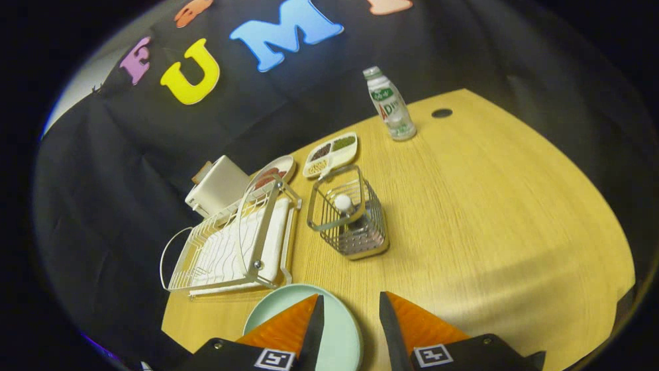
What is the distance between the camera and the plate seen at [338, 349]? 17.5 centimetres
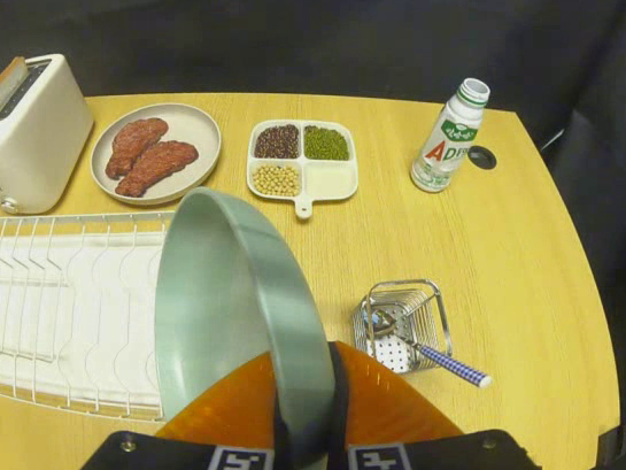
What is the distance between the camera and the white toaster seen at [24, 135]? 34.6 centimetres
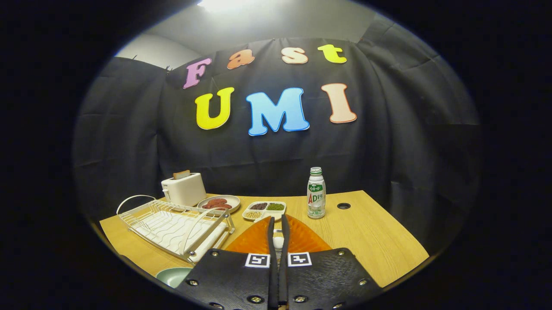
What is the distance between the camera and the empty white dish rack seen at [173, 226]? 32.9 centimetres
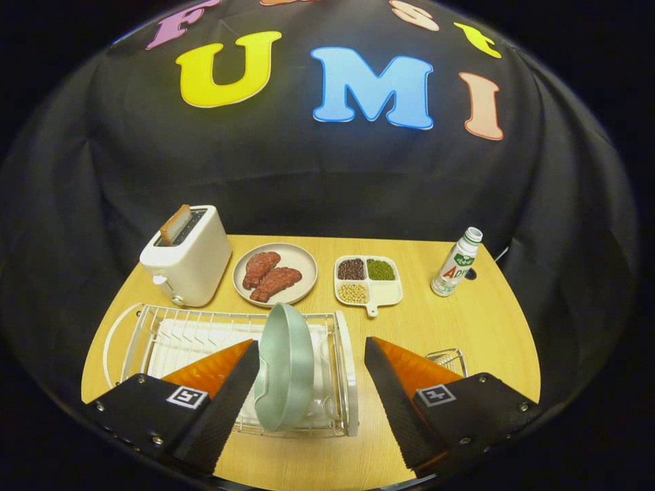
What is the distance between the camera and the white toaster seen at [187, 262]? 35.8 centimetres
